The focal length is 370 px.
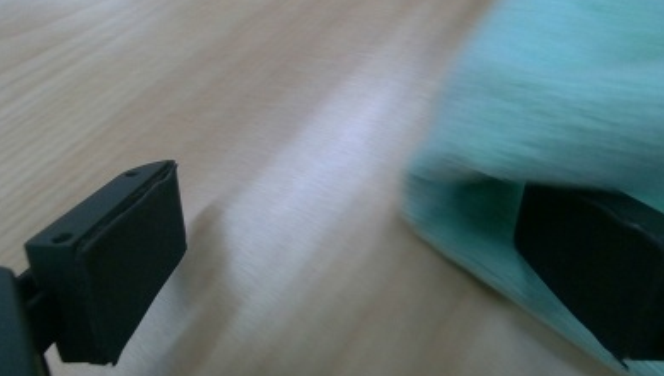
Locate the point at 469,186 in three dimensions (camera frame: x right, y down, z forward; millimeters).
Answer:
(34, 0, 93)

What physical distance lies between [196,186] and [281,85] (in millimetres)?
44

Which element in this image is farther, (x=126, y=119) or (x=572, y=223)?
(x=126, y=119)

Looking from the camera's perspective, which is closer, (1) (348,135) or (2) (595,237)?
(2) (595,237)

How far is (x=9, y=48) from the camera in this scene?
4.90 inches

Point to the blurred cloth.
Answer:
(562, 87)

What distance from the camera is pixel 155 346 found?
97mm

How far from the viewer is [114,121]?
0.117m

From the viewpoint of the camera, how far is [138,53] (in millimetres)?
126

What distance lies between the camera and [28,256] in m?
0.055

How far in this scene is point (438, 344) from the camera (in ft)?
0.328

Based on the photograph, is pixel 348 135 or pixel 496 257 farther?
pixel 348 135

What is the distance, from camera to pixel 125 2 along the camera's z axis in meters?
0.133

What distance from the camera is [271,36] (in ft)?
0.429

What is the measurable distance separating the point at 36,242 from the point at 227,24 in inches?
4.02

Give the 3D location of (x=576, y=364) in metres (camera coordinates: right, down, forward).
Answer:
(0.065, 0.047, 0.099)

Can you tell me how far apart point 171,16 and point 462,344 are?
0.144 m
